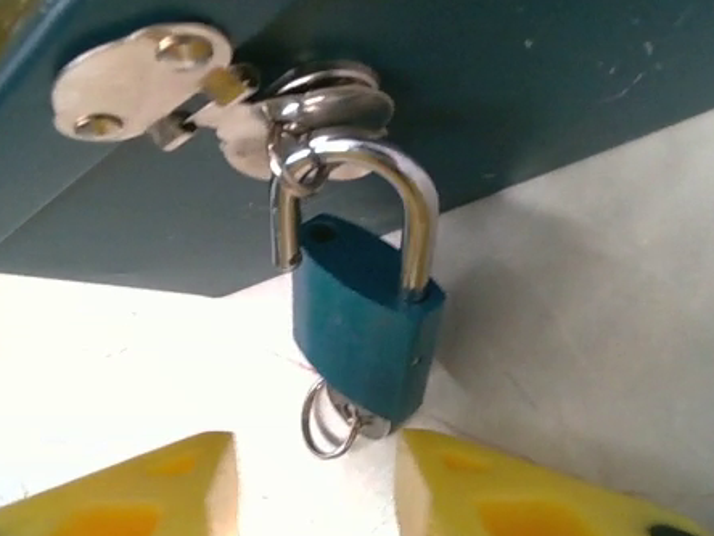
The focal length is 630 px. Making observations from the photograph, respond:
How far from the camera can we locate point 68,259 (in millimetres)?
108

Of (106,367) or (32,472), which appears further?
(32,472)

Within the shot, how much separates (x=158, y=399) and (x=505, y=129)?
0.400 ft

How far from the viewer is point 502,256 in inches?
4.01

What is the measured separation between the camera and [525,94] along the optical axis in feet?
0.24

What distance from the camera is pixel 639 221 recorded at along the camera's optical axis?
0.290ft

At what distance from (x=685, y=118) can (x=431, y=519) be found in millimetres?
60

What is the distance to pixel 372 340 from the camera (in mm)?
87

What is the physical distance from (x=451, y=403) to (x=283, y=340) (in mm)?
43

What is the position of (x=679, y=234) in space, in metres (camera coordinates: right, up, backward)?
(0.042, 0.005, -0.085)

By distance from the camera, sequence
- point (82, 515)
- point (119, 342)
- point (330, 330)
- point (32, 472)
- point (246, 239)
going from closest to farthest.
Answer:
point (82, 515) → point (330, 330) → point (246, 239) → point (119, 342) → point (32, 472)

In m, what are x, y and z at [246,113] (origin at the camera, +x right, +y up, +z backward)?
(-0.012, 0.017, -0.066)

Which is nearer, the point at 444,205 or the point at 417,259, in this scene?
the point at 417,259

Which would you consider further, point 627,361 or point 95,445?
point 95,445

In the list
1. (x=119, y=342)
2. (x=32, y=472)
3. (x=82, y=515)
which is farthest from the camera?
(x=32, y=472)

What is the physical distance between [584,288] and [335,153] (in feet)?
0.15

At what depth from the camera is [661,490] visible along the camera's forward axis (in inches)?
3.29

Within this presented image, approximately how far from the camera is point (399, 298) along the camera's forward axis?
0.09 m

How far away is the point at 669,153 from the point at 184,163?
0.07 m

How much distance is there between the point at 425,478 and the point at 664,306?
39 mm

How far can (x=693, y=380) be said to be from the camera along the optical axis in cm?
8.2

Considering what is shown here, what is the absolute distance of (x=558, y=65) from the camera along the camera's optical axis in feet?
0.23

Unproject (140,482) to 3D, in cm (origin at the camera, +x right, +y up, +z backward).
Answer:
(-2.6, -2.5, -7.4)
